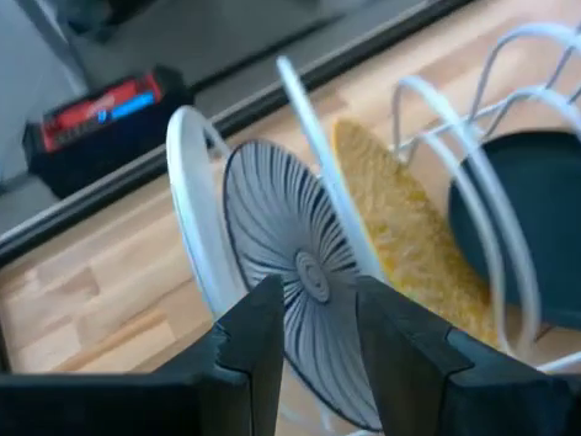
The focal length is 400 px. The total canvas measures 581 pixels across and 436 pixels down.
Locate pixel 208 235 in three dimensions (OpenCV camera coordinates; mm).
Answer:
(-34, 7, 165)

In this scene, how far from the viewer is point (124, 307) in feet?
1.273

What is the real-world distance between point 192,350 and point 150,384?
1.21 inches

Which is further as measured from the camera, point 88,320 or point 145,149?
point 145,149

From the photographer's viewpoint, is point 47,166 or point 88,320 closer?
point 88,320

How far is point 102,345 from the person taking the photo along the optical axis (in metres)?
0.372

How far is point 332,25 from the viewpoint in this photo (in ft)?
6.064

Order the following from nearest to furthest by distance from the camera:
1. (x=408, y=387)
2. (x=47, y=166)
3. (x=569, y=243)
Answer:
1. (x=408, y=387)
2. (x=569, y=243)
3. (x=47, y=166)

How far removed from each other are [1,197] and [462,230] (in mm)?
1792

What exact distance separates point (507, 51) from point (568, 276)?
0.304m

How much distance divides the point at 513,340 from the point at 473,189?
13.8 cm

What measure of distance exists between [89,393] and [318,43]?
6.381ft

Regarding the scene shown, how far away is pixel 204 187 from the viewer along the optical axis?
18.5 centimetres

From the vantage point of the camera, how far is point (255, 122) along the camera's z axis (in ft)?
1.596

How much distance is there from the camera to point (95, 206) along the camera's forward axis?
0.444 metres

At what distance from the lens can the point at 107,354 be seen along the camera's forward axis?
0.368m

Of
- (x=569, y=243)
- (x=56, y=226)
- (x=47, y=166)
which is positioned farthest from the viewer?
(x=47, y=166)

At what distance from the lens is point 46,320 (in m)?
0.392

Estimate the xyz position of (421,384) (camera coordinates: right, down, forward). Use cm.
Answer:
(2.2, 2.8, 6.7)

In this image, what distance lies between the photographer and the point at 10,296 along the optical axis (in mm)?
409

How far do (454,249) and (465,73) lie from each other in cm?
25.5

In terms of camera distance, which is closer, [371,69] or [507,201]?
[507,201]

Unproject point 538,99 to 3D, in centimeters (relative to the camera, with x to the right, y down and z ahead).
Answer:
(28.1, -13.5, 45.4)
